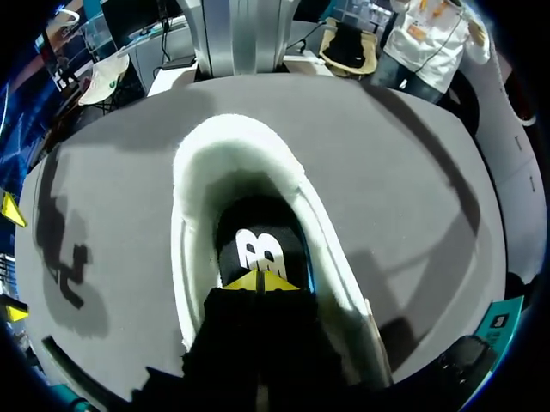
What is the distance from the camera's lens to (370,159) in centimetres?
20.3

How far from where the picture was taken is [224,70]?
0.49m

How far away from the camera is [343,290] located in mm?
68

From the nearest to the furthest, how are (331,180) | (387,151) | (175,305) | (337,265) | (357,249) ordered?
(337,265) → (175,305) → (357,249) → (331,180) → (387,151)

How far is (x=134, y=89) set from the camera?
4.168ft

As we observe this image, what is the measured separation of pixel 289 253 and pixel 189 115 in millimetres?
220

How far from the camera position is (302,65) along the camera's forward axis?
2.130 feet

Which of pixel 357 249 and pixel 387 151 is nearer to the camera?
pixel 357 249

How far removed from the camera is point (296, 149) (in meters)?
0.20

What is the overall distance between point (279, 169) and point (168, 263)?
0.477 feet

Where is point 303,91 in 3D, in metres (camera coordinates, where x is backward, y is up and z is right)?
(-0.241, 0.179, 0.054)

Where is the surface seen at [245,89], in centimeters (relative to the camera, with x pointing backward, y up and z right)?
(-23.4, 17.6, -3.6)

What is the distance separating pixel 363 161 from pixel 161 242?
24.5 cm

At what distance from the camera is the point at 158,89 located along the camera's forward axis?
549 millimetres

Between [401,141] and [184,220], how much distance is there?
12.37 inches

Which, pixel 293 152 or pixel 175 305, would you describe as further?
pixel 293 152

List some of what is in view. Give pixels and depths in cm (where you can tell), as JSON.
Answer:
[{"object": "black insole", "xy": [259, 249]}, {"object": "padded heel collar", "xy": [233, 142], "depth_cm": 5.7}]

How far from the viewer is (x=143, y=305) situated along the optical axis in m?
0.13
